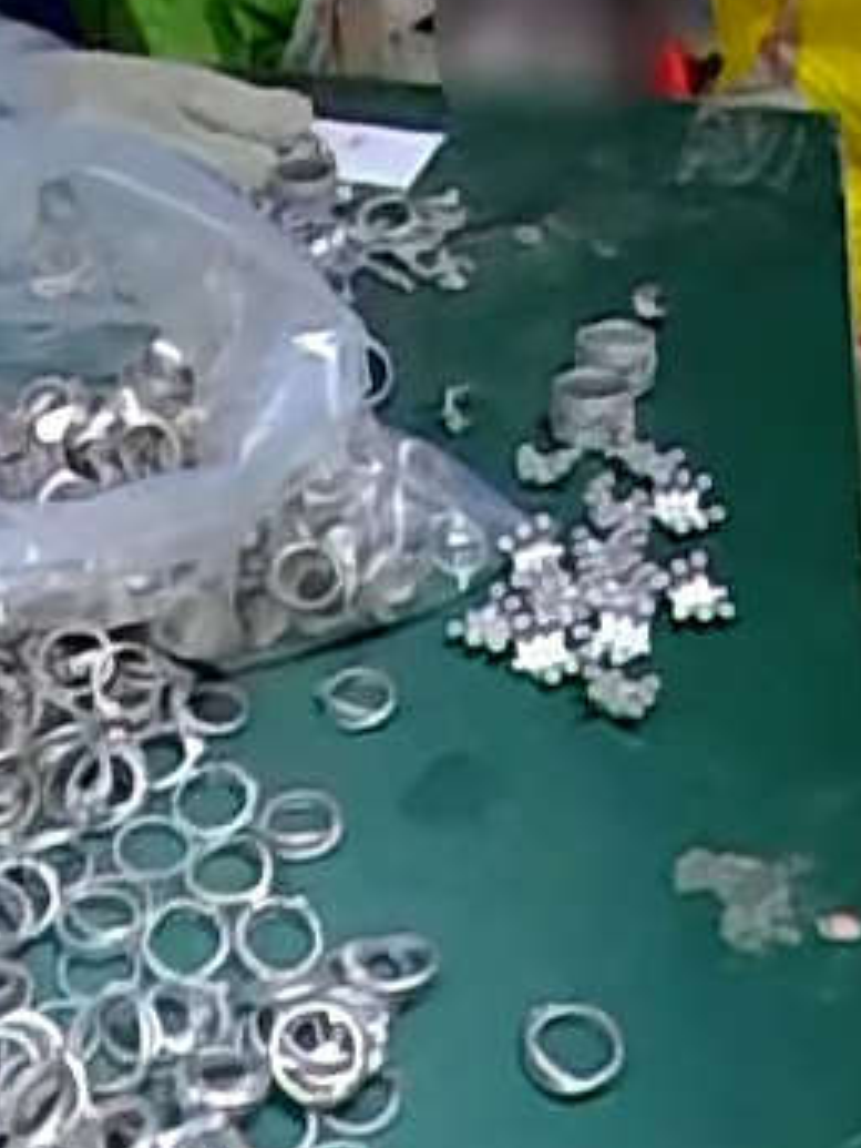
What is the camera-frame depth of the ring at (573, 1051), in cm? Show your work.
Edge pixels: (520, 1051), (627, 1051)
Physical size parallel to the image plane ≈ 2.4 cm
Size in pixels = 627 - 520 = 107 px
Focal length ≈ 1920 px
Distance from the camera = focal length × physical size / size in pixels = 1920 × 2.4 / 107 = 43.1 cm
